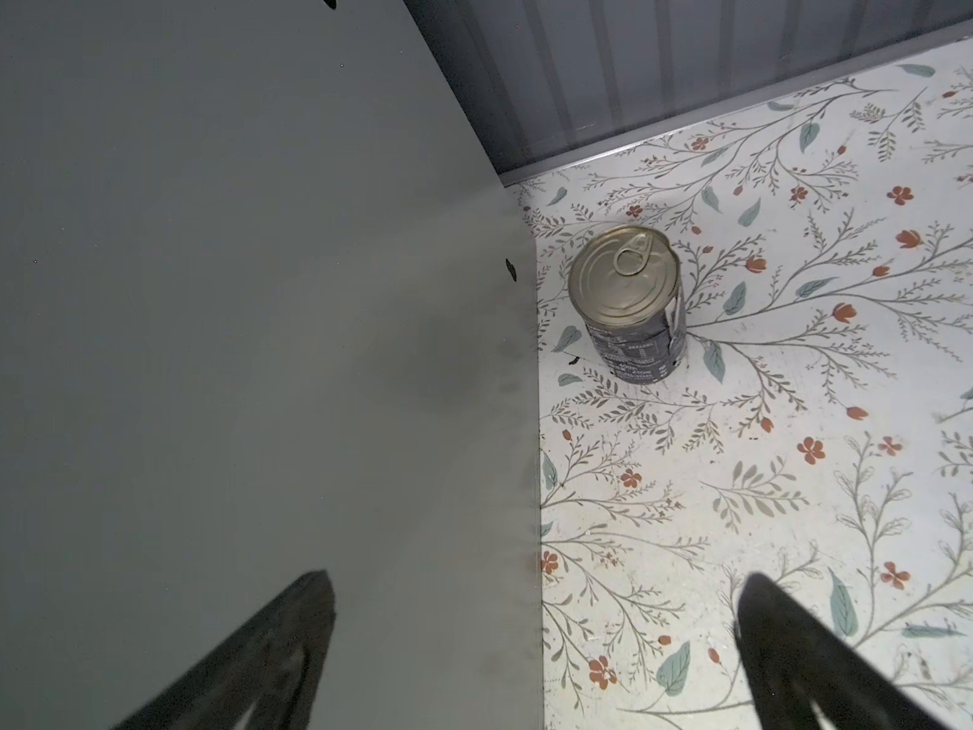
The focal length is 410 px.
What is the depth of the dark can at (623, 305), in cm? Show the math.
True span ≈ 6.8 cm
Edges: (577, 310), (683, 300)
Apparent span = √((683 - 577)² + (310 - 300)²) = 106 px
Depth = focal length · true span / apparent span = 410 · 6.8 / 106 = 26.3 cm
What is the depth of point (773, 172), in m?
0.381
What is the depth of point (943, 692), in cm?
23.0
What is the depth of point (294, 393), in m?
0.141
